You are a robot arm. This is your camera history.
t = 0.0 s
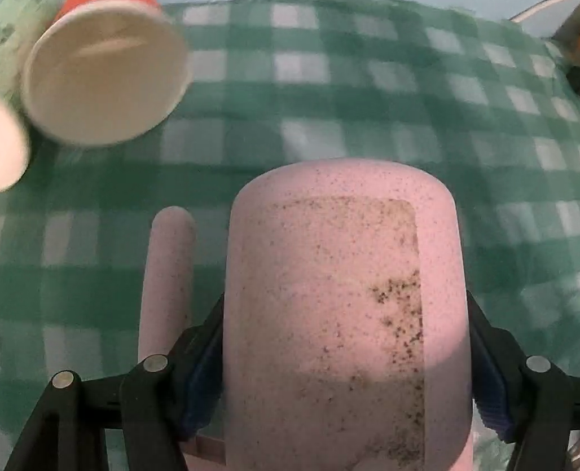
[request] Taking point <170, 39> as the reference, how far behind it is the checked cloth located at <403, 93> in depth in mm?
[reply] 80 mm.
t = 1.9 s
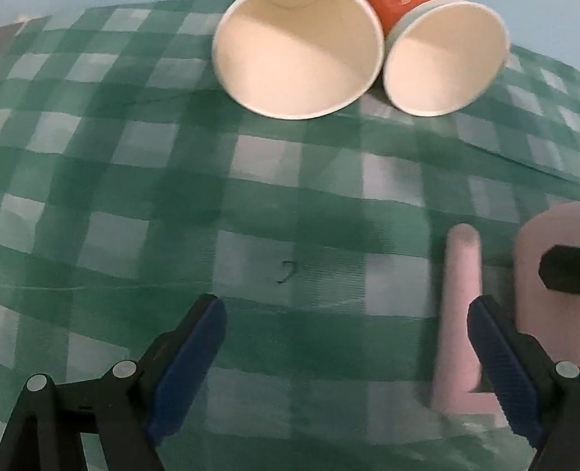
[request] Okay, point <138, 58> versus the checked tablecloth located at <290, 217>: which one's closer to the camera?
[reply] The checked tablecloth located at <290, 217>.
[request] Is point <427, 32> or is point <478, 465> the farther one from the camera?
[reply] Point <427, 32>.
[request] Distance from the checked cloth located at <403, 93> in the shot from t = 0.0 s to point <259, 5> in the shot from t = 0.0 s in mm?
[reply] 137 mm.
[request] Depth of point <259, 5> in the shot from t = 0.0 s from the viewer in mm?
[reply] 234 mm.
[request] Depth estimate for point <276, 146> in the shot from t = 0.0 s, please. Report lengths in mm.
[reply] 196 mm.
